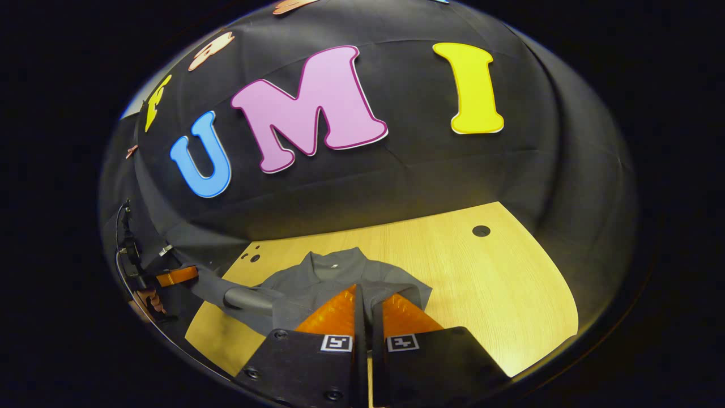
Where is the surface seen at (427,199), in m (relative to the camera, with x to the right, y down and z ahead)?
(0.193, -0.033, 0.521)

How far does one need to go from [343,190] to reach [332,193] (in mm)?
36

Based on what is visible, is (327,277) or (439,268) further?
(327,277)

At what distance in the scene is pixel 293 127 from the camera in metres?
0.36

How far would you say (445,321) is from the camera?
0.25 metres

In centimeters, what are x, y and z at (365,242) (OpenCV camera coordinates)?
(0.6, 11.8, 55.9)

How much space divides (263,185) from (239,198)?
12.7 centimetres

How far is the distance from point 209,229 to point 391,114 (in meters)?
0.94

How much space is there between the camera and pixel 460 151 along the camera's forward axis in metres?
0.40

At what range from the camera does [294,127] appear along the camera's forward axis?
1.196 feet

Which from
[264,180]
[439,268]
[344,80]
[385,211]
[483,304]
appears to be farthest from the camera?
[385,211]

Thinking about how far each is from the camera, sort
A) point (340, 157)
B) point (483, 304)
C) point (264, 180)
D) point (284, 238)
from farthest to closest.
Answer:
1. point (284, 238)
2. point (264, 180)
3. point (340, 157)
4. point (483, 304)

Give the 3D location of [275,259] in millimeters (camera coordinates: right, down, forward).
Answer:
(-333, 219, 607)

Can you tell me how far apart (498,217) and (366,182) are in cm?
42.5

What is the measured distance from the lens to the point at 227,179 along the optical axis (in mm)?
446

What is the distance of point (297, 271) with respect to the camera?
1.610 feet

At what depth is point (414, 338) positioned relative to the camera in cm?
6.0

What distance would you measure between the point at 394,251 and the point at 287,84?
0.55m

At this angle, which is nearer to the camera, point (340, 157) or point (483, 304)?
point (483, 304)

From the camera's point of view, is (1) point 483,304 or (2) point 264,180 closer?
(1) point 483,304

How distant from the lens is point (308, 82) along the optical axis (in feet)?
0.96

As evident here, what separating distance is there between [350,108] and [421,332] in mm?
421

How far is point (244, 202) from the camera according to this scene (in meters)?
0.53
